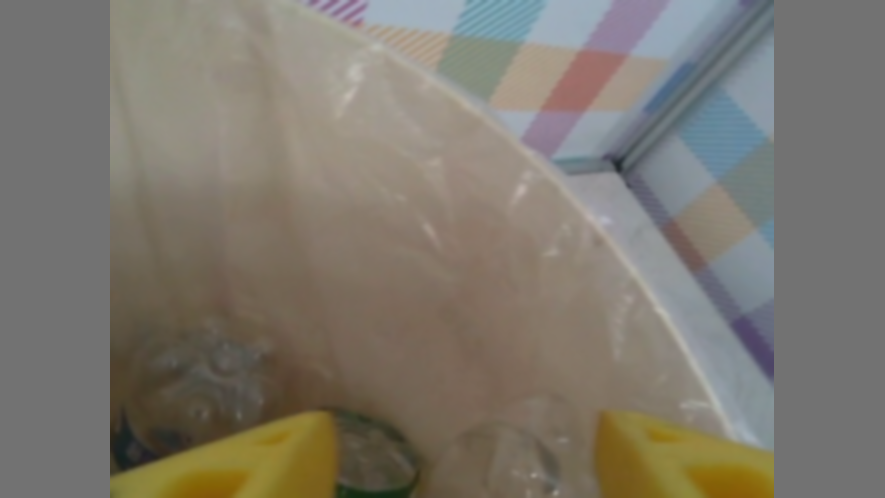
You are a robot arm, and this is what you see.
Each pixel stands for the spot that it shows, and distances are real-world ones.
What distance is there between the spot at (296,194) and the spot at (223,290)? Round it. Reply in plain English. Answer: Straight line: 7 centimetres.
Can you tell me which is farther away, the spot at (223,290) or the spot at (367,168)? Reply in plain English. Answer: The spot at (223,290) lies farther out.
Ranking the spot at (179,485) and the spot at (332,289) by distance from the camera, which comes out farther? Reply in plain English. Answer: The spot at (332,289), it's more distant.
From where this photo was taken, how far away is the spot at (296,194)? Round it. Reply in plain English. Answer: The camera is 18 centimetres from the spot at (296,194).
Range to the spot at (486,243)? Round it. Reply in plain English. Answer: That's 15 centimetres.
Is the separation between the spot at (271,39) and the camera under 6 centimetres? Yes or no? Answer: No.
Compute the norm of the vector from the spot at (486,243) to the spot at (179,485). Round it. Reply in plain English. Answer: Just about 10 centimetres.
